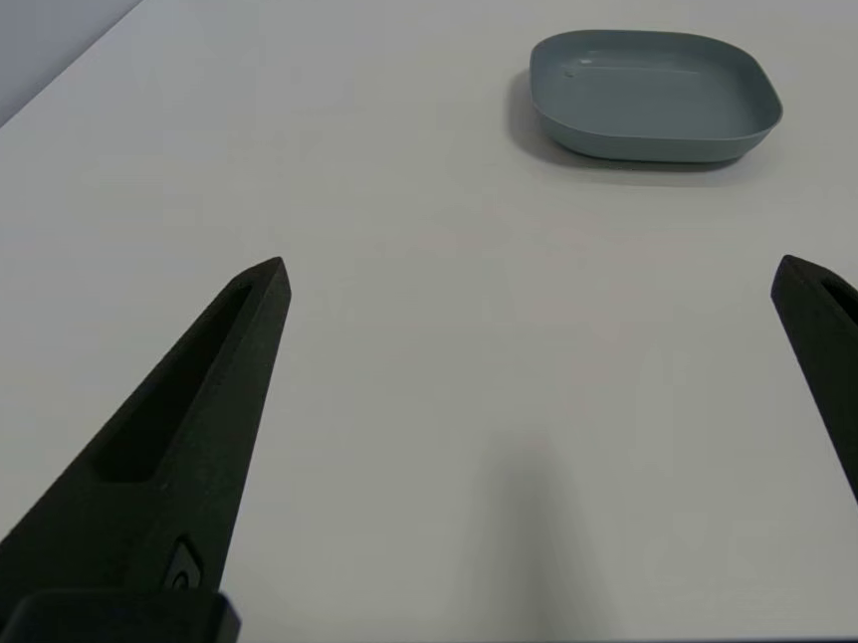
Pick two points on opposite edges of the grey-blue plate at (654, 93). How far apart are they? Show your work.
Actual size ≈ 14.0 cm
Edge pixels: (530, 91), (780, 103)
Apparent size = √((780 − 530)² + (103 − 91)²) = 250 px
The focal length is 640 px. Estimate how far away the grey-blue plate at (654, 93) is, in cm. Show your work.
Distance = focal length × actual size ÷ apparent size = 640 × 14.0 ÷ 250 = 35.8 cm
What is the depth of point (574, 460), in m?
0.209
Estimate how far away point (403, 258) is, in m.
0.285
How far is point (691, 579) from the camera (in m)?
0.181
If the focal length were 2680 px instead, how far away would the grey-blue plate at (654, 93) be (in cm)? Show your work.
Distance = focal length × actual size ÷ apparent size = 2680 × 14.0 ÷ 250 = 150.1 cm
